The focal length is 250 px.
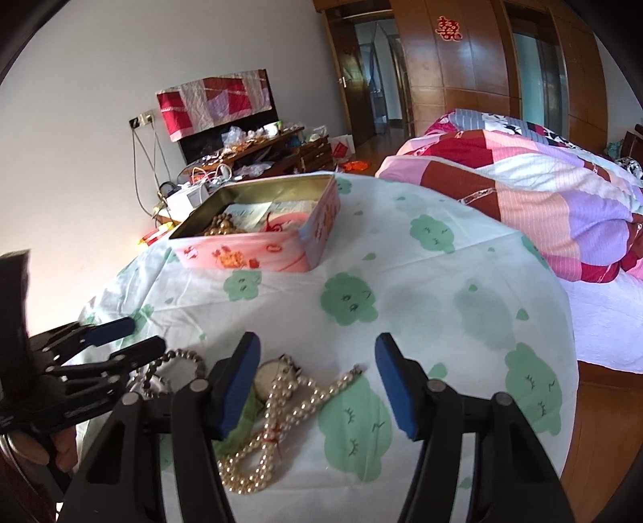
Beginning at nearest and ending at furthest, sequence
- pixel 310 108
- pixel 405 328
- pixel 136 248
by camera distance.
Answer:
pixel 405 328, pixel 136 248, pixel 310 108

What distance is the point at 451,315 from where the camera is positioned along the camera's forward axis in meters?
0.163

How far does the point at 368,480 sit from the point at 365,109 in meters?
3.919

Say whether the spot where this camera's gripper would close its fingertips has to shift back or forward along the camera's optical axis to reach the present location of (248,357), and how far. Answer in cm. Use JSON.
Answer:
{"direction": "back", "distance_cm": 3.2}

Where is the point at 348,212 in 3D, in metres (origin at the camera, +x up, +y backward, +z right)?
(0.083, -0.318, 0.046)

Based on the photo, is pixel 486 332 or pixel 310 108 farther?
pixel 310 108

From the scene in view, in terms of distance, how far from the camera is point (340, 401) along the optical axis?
5.56 inches

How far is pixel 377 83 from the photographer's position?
3.022 m

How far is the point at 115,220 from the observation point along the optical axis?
109.9cm

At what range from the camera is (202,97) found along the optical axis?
115.4 cm

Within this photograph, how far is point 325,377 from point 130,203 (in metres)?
1.584

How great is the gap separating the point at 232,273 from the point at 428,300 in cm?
20.9

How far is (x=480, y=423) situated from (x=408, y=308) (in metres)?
0.128

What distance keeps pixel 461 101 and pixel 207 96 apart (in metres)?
2.553

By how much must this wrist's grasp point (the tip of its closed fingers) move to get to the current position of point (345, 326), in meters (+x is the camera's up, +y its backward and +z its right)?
(-0.003, -0.057, 0.023)

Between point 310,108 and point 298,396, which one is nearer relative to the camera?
point 298,396

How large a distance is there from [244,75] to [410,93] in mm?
1983

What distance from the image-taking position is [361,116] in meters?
2.942

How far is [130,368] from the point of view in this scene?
13.0cm

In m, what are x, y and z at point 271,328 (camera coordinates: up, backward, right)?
(-0.045, -0.201, -0.036)

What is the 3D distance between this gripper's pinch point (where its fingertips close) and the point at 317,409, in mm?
50

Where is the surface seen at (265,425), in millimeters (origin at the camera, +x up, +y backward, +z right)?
(-89, -124, -28)

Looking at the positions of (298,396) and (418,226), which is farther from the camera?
(418,226)

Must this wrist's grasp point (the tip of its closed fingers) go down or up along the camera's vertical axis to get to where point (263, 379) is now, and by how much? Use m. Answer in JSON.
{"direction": "down", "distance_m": 0.036}

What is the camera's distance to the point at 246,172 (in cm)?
137.7

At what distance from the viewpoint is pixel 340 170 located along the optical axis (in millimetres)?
2159

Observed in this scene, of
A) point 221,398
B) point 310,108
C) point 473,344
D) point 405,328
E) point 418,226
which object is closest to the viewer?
point 221,398
